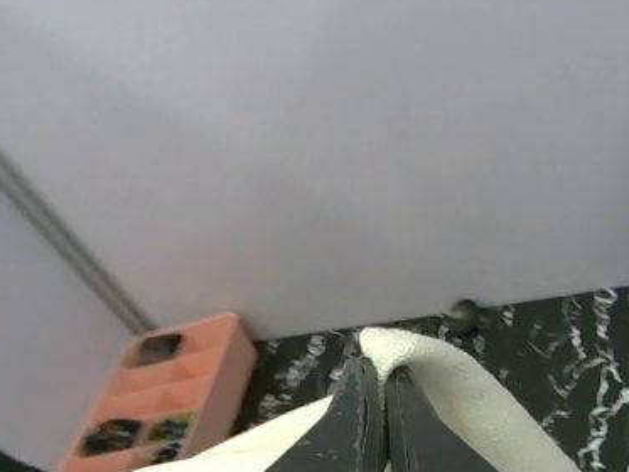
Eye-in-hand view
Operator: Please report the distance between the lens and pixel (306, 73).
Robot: 78.4 centimeters
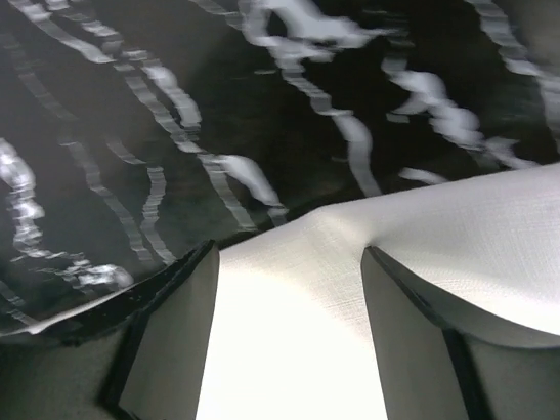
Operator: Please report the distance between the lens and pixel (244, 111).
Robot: 14.3 centimeters
